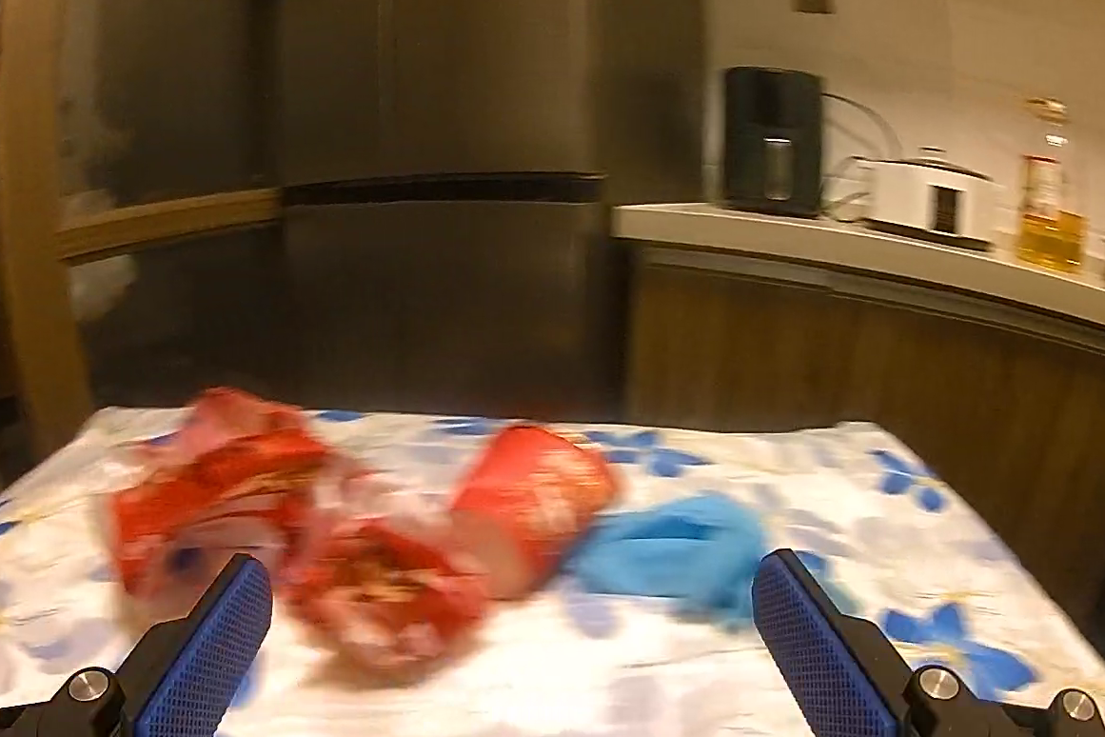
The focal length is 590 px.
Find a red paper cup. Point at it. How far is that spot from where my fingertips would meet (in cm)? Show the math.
Where the fingertips would meet: pixel (510, 554), depth: about 13.1 cm
Red paper cup: pixel (533, 492), depth: about 27.3 cm
Ahead = object depth - fingertip depth = 27.3 - 13.1 = 14.2 cm
Right of the fingertips: about 1.1 cm
Down from the fingertips: about 0.8 cm
Total distance = sqrt(ahead^2 + right^2 + down^2) = sqrt(14.2^2 + 1.1^2 + 0.8^2) = 14.3 cm
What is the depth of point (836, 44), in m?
1.008
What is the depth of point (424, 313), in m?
0.996
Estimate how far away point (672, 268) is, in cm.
87.4
